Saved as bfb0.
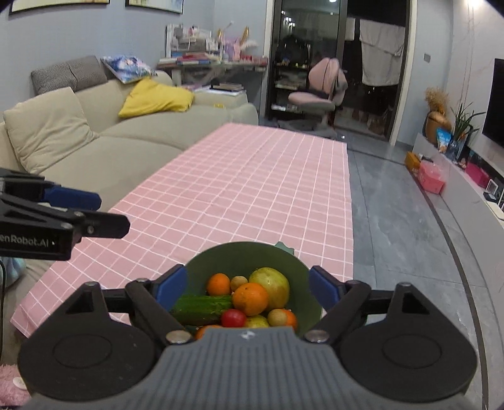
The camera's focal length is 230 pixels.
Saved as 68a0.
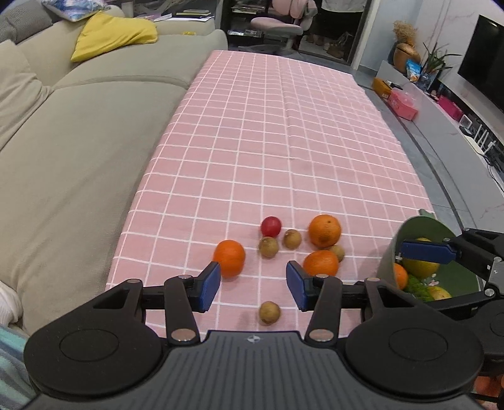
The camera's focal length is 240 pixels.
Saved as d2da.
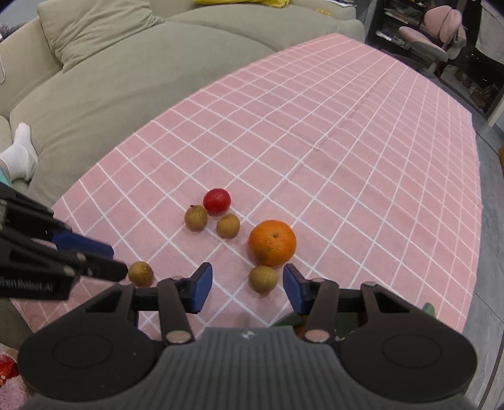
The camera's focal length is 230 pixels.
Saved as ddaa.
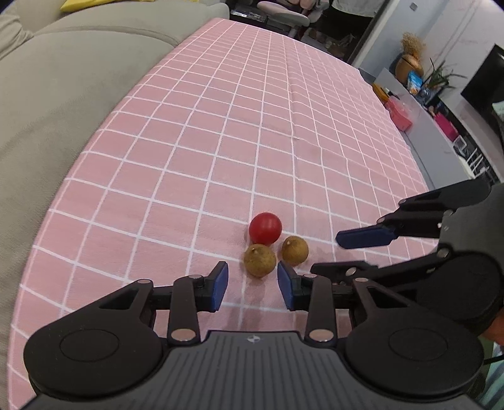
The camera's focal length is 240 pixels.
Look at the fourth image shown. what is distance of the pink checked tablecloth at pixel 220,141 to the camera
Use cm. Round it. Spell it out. Twenty-seven centimetres.
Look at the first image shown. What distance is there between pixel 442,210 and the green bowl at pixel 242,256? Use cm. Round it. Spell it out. One hundred eighty-one centimetres.
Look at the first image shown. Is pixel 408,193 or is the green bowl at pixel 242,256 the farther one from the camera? Pixel 408,193.
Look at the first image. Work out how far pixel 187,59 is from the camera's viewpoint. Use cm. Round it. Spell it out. One hundred sixty centimetres.
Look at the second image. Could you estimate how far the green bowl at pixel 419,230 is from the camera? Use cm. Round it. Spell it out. Twenty-nine centimetres.
